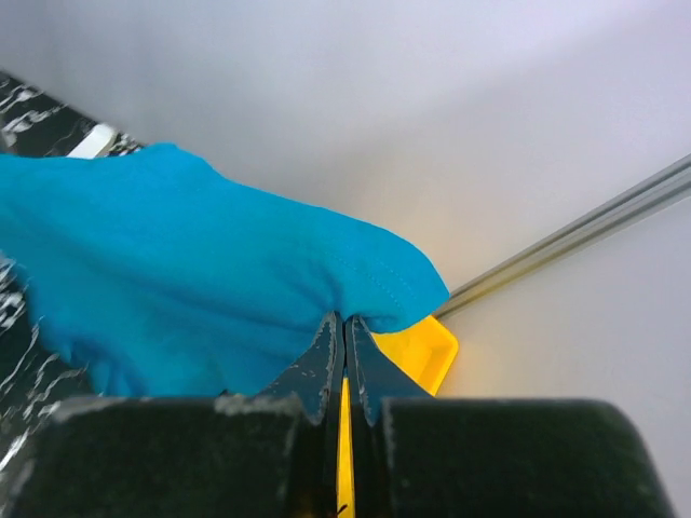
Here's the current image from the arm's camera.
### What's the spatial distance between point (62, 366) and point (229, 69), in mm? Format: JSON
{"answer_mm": 434}

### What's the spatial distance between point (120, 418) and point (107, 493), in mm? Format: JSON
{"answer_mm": 5}

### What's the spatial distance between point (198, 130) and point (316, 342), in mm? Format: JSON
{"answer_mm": 626}

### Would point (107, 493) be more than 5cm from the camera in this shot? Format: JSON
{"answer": false}

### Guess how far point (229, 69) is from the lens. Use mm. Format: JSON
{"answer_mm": 539}

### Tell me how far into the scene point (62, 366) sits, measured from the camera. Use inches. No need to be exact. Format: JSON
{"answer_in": 21}

